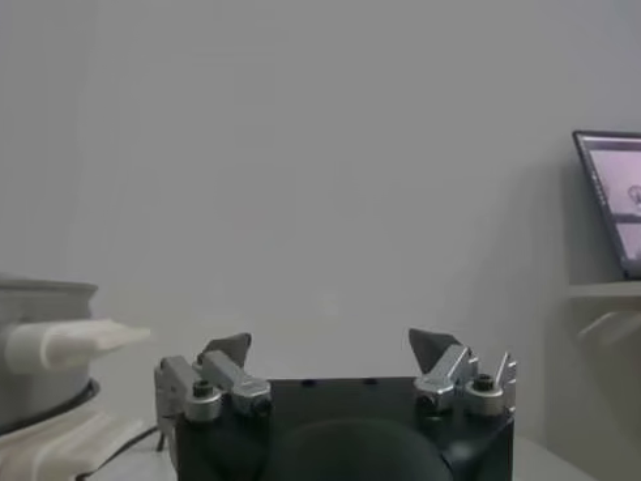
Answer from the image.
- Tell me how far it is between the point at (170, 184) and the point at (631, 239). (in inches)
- 26.3 inches
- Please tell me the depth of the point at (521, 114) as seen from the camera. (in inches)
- 27.1 inches
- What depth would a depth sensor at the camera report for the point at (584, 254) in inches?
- 26.2 inches
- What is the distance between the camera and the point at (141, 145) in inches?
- 25.7 inches
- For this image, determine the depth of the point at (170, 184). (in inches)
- 25.6 inches
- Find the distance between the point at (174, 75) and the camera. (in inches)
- 26.3 inches
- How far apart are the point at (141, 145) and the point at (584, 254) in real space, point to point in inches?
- 27.6 inches
